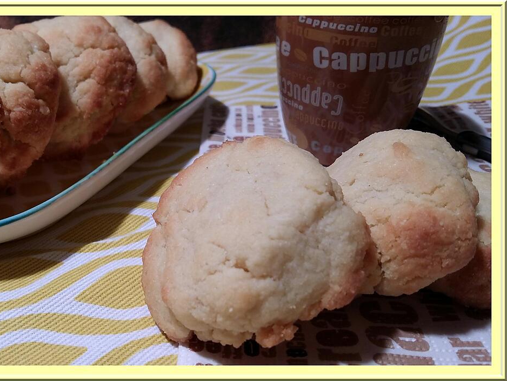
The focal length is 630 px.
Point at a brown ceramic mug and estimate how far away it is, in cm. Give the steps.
Position in the image: (352, 77)
Endpoints: (282, 109), (445, 28)
Size in the image = √((445 − 282)² + (109 − 28)²) = 182 px
Real size ≈ 8.5 cm
Distance from the camera = focal length × real size / size in the image = 630 × 8.5 / 182 = 29.4 cm
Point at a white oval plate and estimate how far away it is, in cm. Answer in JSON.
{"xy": [45, 185], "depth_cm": 32.0}
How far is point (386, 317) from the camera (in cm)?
24.1
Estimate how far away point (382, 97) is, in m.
0.298
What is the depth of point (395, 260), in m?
0.226
